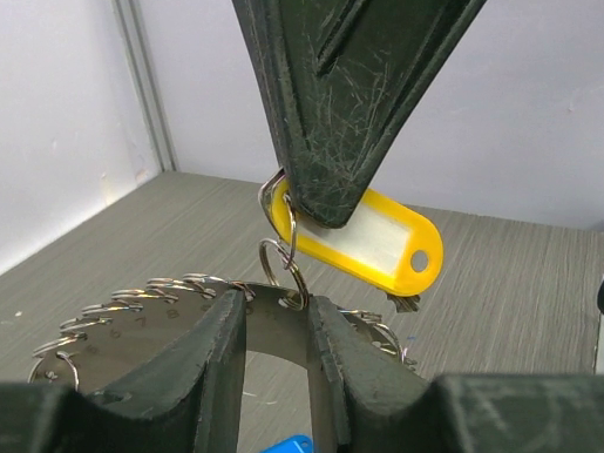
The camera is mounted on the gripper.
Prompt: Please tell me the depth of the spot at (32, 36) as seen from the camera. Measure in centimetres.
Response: 69.8

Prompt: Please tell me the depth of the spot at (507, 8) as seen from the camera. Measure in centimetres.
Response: 56.8

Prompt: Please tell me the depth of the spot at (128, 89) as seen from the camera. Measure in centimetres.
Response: 86.2

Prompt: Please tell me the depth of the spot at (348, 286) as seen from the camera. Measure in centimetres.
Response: 57.4

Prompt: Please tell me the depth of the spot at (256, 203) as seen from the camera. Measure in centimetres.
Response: 77.6

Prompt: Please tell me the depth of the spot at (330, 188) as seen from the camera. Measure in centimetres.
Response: 11.6

